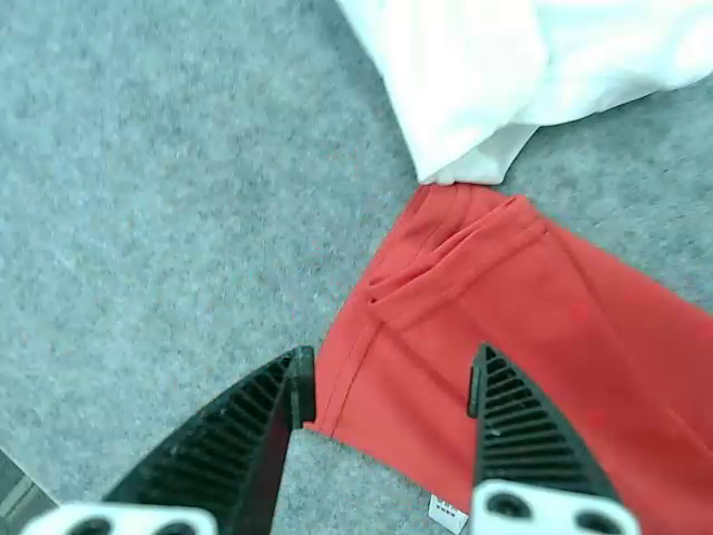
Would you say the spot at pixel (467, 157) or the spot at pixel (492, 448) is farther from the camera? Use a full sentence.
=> Of the pair the spot at pixel (467, 157) and the spot at pixel (492, 448), the one farther out is the spot at pixel (467, 157).
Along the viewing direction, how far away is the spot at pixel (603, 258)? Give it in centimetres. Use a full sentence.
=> The estimated depth of the spot at pixel (603, 258) from the camera is 21.6 cm.
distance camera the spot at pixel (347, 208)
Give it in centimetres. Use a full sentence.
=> The depth of the spot at pixel (347, 208) is 23.6 cm.
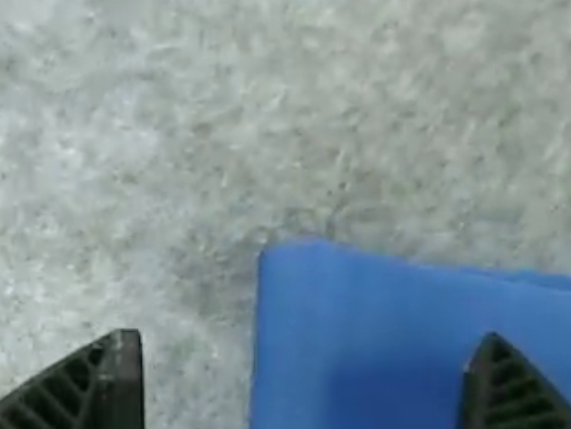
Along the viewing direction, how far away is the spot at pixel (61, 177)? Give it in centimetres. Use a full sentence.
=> The estimated depth of the spot at pixel (61, 177) from the camera is 13.4 cm.
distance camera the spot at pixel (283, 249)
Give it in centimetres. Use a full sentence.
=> The depth of the spot at pixel (283, 249) is 14.5 cm.
